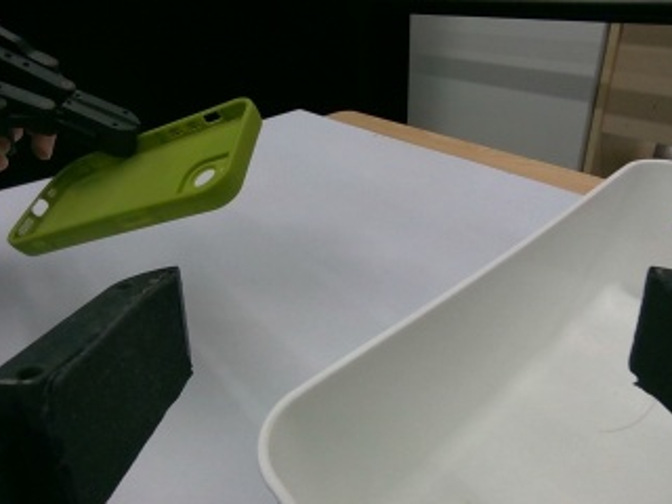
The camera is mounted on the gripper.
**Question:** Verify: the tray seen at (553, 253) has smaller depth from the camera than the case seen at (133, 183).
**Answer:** Yes.

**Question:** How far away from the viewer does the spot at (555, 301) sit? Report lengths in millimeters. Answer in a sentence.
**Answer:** Along the camera's viewing axis, the spot at (555, 301) is 246 mm out.

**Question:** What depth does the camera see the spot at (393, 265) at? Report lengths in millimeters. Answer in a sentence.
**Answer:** Relative to the camera, the spot at (393, 265) sits at a depth of 355 mm.

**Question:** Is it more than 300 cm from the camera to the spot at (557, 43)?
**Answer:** No.

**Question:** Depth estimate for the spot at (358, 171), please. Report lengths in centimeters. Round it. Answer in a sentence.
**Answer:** Seen from the camera, the spot at (358, 171) lies at a depth of 53 cm.

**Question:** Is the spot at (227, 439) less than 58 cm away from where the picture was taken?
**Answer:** Yes.

